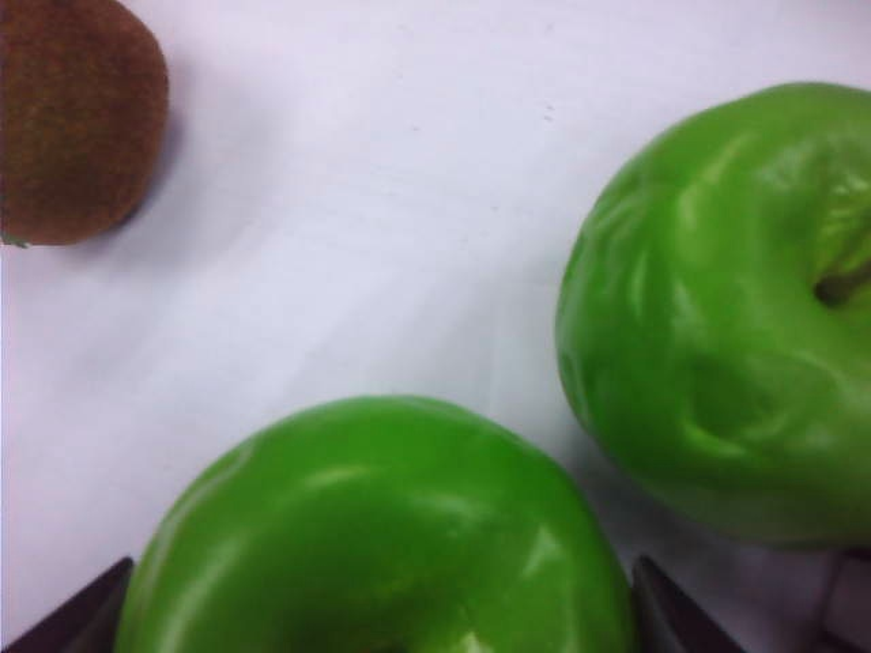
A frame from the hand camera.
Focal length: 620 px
Query: Looking at the wrist feed, should the fingers be moved up or down to point at the kiwi located at (x=83, y=74)?
Result: up
Query: What's the forward offset of the kiwi located at (x=83, y=74) from the fingertips along the tool axis (centimetres)?
Result: 9.0
Query: How far must the arm move sideways so the gripper is aligned with the kiwi located at (x=83, y=74) (centimetres)? Positive means right.
Result: -7.7
